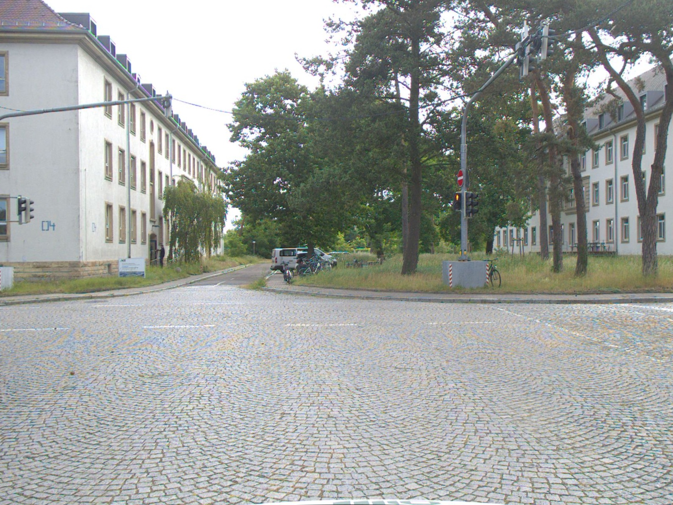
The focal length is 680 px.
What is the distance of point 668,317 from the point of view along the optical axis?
15071 millimetres

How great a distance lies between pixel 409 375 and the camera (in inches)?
331

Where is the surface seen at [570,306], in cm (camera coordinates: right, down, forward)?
(630, 139, 1816)

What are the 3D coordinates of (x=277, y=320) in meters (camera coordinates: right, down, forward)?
(-1.31, 1.44, 15.05)

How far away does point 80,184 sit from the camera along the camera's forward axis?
34772mm

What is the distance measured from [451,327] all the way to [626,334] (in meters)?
3.25

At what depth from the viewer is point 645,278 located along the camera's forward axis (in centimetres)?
2362

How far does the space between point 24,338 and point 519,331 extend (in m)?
9.18

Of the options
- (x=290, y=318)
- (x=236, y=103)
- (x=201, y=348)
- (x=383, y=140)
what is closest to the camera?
(x=201, y=348)

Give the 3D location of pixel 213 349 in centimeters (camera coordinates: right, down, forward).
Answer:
(-192, 145, 1070)

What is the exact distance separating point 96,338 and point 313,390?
6342mm

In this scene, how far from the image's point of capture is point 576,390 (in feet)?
24.3

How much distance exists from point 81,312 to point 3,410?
461 inches

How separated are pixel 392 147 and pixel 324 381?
925 inches

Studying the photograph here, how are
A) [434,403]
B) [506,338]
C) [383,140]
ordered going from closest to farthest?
1. [434,403]
2. [506,338]
3. [383,140]

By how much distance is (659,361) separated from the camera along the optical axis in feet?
31.0

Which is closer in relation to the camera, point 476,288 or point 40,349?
point 40,349

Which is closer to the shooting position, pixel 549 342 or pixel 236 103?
pixel 549 342

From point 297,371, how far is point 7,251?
99.8 ft

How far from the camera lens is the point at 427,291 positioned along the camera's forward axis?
24369 mm

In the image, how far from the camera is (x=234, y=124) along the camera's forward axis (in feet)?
145

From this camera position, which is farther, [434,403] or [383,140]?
[383,140]

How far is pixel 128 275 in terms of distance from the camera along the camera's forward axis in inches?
1373
